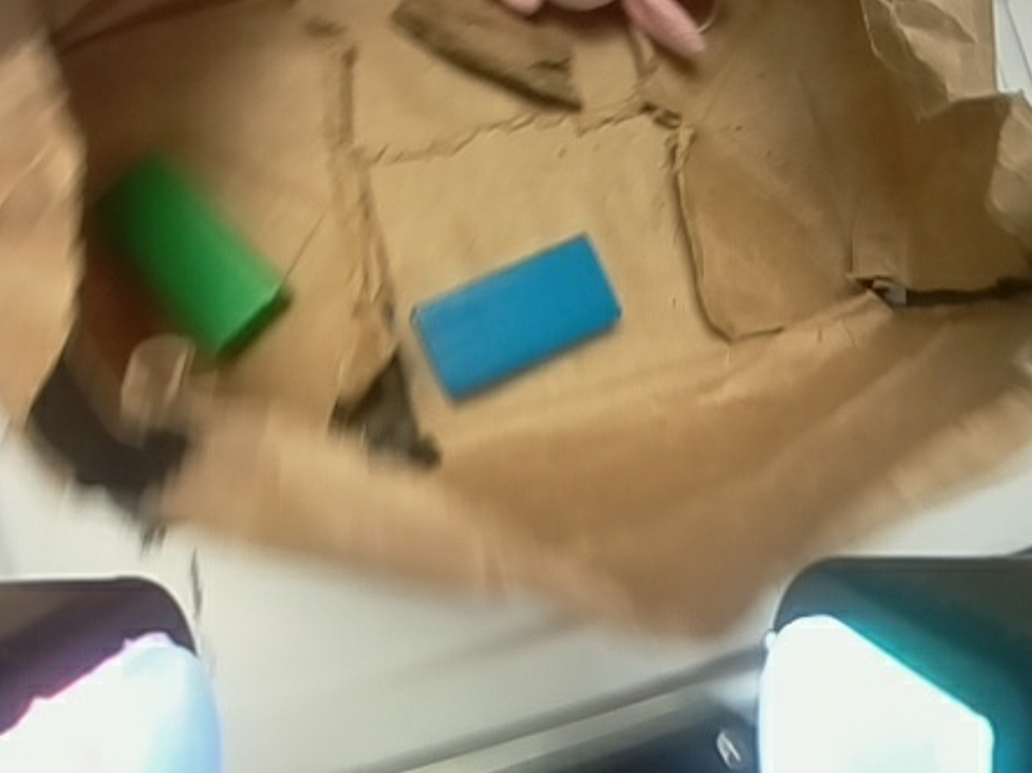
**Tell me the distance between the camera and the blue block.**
24.3 cm

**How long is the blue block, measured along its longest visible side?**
6.2 cm

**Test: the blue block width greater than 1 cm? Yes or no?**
yes

